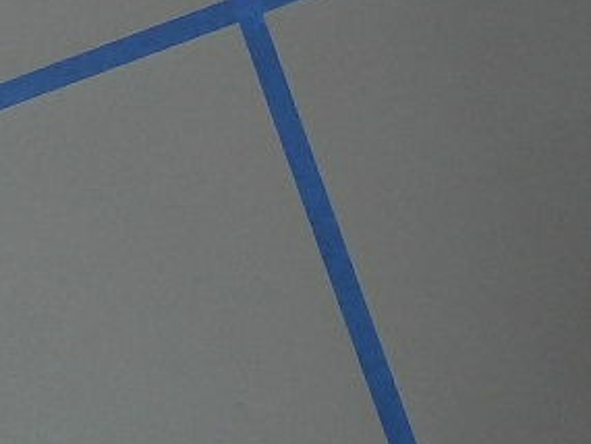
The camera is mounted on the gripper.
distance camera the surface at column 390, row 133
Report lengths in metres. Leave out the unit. 0.375
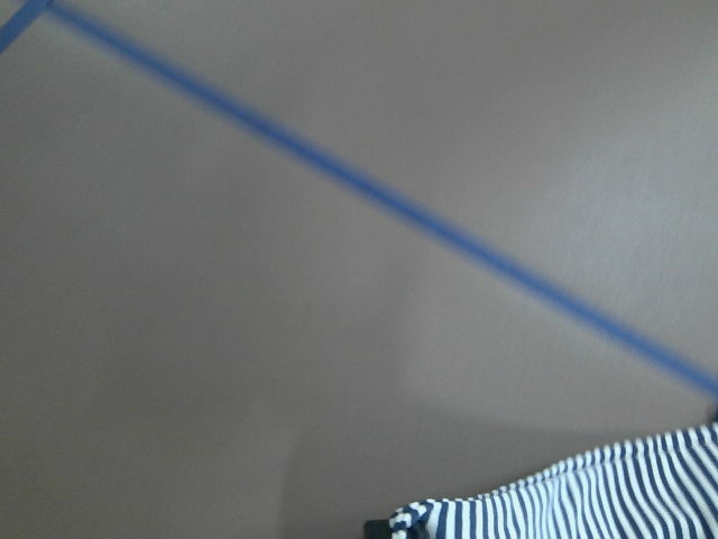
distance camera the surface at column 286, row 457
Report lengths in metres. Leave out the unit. 0.236
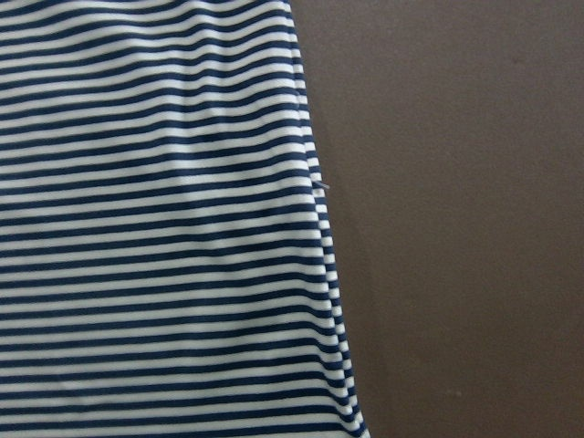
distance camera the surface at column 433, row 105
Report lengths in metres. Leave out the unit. 0.163
